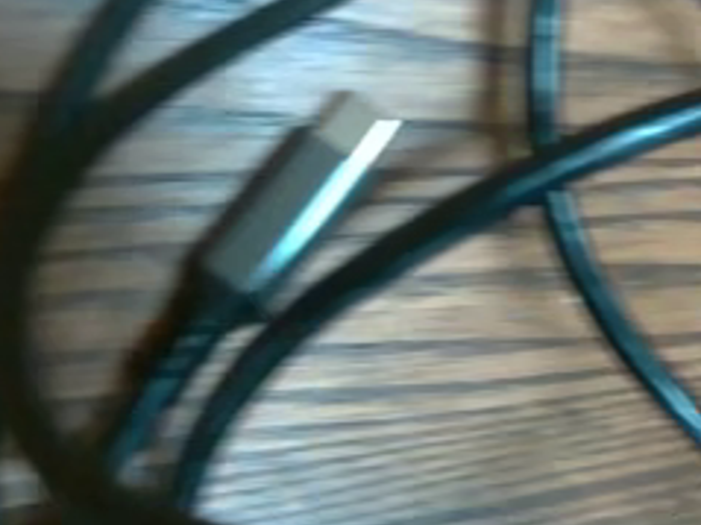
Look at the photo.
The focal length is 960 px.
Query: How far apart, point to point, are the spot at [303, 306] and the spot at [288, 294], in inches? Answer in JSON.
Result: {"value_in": 0.1}
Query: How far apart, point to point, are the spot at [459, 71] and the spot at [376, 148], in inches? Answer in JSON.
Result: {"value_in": 0.6}
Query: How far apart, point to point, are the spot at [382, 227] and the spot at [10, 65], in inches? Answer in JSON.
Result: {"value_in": 1.9}
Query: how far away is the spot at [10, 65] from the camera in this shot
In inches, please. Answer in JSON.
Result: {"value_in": 4.4}
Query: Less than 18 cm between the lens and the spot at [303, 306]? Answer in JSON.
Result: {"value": true}
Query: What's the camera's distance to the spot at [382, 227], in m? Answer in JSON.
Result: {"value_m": 0.127}
